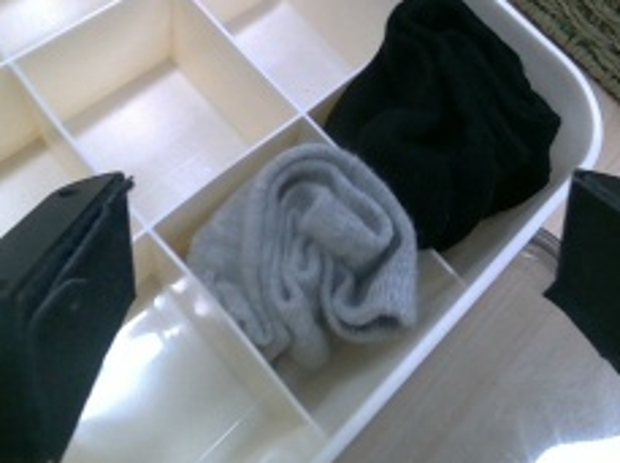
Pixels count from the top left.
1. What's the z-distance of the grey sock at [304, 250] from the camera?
Roughly 14.7 cm.
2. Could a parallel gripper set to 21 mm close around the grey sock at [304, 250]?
Nope.
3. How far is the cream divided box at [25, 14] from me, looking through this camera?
That's 22.3 cm.
